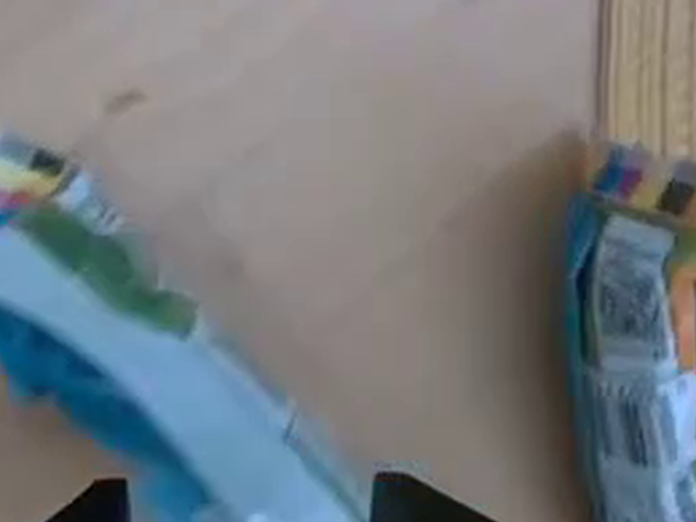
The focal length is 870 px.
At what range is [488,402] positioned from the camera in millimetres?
168

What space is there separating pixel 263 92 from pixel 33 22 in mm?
39

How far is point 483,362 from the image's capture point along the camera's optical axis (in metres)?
0.167

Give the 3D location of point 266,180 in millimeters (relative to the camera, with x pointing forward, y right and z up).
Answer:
(150, -14, 14)

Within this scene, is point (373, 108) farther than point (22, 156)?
Yes

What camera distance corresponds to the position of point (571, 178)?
0.175 meters

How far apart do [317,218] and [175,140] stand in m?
0.028

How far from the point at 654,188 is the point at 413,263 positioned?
3.9 cm

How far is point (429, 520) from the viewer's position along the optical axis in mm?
92

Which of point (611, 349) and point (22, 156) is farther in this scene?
point (611, 349)

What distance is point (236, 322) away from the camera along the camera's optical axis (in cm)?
14.7

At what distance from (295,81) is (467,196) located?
0.125ft

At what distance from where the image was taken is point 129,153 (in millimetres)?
140

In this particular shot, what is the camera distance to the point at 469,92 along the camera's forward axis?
0.166m

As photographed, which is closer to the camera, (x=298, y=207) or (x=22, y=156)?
(x=22, y=156)

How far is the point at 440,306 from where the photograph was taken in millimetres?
164

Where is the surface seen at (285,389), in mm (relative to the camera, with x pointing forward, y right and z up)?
(151, -11, -22)

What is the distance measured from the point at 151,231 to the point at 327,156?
34 mm

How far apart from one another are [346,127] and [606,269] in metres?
0.049

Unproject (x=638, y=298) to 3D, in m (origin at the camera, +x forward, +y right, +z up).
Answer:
(0.151, 0.045, -0.007)

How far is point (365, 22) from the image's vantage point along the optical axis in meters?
0.158
